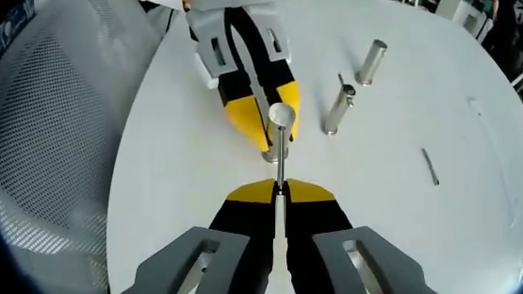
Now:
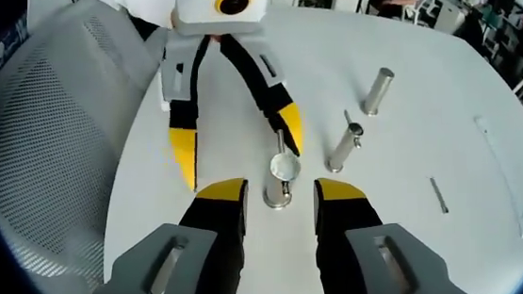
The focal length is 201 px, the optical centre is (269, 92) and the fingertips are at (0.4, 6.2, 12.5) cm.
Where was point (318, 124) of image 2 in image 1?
[315, 88]
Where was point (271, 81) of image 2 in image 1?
[275, 56]
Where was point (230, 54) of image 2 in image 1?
[239, 27]
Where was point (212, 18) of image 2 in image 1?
out of view
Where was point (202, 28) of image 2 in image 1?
[218, 2]
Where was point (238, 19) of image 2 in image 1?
out of view
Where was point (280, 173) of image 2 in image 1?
[278, 119]
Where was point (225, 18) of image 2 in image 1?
out of view
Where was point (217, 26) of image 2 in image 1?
out of view
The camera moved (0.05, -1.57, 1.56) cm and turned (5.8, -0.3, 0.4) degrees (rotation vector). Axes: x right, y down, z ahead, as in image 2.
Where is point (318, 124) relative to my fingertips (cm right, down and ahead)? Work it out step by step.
Match in image 1: (315, 88)
Lens distortion: too large to triangulate
Depth ≈ 22.4 cm
Right of the camera ≈ 5.7 cm
Down from the camera ≈ 3.7 cm
Offset = (right, down, depth) − fingertips = (5.7, 3.7, 22.4) − (0.4, 6.2, 12.5) = (5.3, -2.5, 9.9) cm
Would closing now pinch that exact spot? no
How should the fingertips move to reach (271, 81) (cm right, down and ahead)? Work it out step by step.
Match in image 1: (275, 56)
Lens distortion: too large to triangulate
Depth ≈ 18.2 cm
Right of the camera = (x − centre x) × depth ÷ focal length = (271 − 269) × 18.2 ÷ 201 = 0.2 cm
Down from the camera = (y − centre y) × depth ÷ focal length = (81 − 92) × 18.2 ÷ 201 = -1.0 cm
Offset = (right, down, depth) − fingertips = (0.2, -1.0, 18.2) − (0.4, 6.2, 12.5) = (-0.2, -7.2, 5.7) cm
Would closing now pinch that exact spot? no
